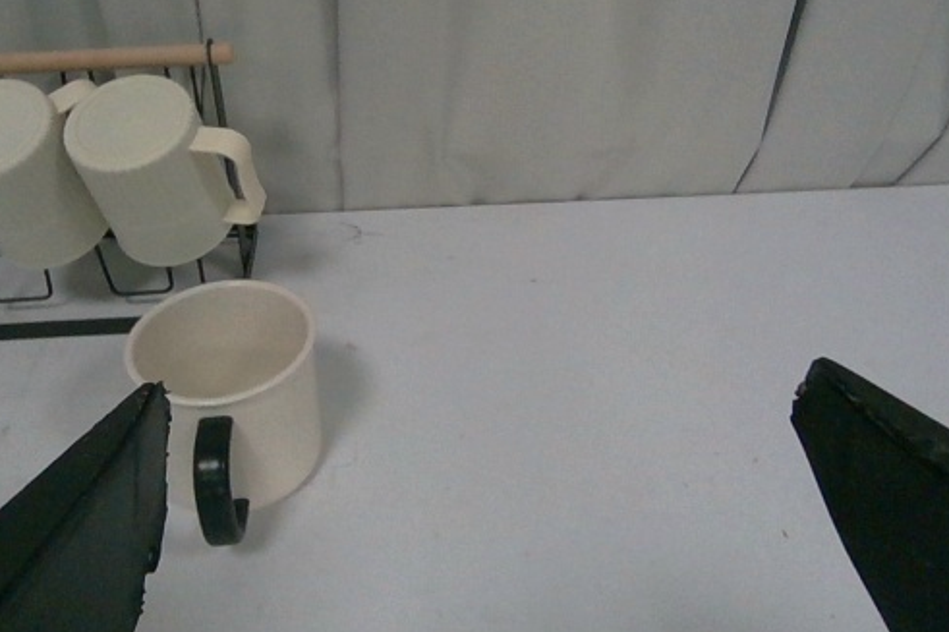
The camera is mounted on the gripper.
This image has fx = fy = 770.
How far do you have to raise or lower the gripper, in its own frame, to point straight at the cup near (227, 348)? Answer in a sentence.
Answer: It's 21.7 centimeters down.
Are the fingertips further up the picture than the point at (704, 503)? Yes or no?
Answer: Yes.
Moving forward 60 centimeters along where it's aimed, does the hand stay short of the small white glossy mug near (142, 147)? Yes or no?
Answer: No.
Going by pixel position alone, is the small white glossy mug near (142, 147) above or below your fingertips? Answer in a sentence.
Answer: In the picture, the small white glossy mug near (142, 147) is above the fingertips.
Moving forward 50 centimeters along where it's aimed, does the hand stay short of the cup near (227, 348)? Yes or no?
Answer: No.
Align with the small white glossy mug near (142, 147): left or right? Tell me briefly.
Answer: The small white glossy mug near (142, 147)? left.
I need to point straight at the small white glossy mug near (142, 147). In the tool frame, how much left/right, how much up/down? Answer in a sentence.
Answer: Shift 14.5 centimeters left and 11.1 centimeters down.
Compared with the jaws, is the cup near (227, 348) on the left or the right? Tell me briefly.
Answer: Going by the photo, left.
